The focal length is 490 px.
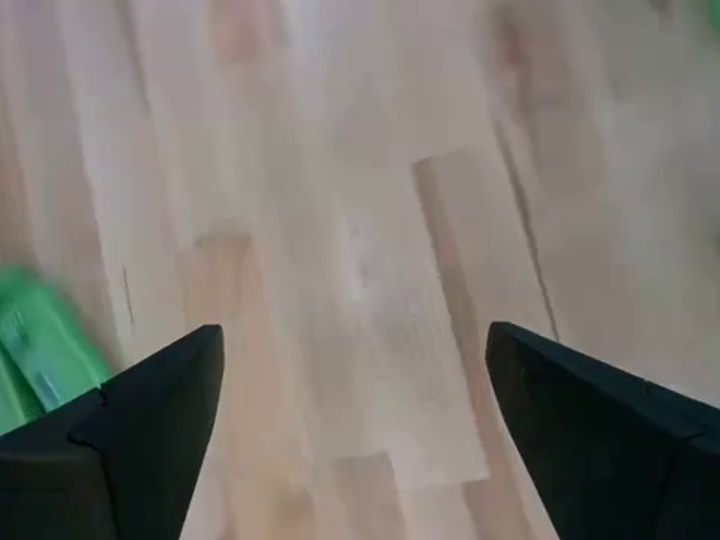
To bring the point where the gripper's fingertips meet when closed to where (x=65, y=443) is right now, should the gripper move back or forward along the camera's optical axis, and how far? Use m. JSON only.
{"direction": "back", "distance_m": 0.055}

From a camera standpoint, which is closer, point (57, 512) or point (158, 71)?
point (57, 512)

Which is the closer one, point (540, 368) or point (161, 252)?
point (540, 368)

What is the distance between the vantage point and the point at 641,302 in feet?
0.742

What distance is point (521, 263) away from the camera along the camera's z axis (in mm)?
234

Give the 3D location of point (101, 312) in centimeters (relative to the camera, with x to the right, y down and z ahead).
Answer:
(-14.4, 2.4, 26.1)

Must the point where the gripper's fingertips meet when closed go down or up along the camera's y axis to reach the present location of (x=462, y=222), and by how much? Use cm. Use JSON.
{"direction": "up", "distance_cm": 4.0}

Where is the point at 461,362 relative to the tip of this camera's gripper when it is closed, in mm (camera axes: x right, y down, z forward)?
(46, 26, 125)

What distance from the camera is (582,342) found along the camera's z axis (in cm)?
22.8

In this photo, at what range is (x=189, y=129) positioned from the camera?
260mm

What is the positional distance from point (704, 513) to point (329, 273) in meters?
0.196

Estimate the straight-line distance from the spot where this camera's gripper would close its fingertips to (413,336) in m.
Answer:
0.132

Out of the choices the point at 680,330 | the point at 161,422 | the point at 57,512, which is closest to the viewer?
the point at 57,512

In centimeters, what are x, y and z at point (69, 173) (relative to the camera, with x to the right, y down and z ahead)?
(-16.9, -5.6, 26.9)

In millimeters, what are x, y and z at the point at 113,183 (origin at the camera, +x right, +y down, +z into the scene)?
(-140, -49, 264)

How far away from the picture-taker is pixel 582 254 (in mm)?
231

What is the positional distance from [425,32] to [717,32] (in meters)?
0.128

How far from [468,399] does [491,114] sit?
136mm

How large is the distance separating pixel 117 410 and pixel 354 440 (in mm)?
189

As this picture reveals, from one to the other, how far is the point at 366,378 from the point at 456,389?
0.140ft

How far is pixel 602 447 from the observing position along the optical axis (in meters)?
0.074

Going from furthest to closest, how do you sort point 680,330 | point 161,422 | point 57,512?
1. point 680,330
2. point 161,422
3. point 57,512

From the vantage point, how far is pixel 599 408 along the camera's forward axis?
0.075 m

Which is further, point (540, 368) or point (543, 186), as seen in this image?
point (543, 186)

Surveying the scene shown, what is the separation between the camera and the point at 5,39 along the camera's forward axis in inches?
11.03

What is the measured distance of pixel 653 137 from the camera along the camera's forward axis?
230 mm

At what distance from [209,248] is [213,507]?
135mm
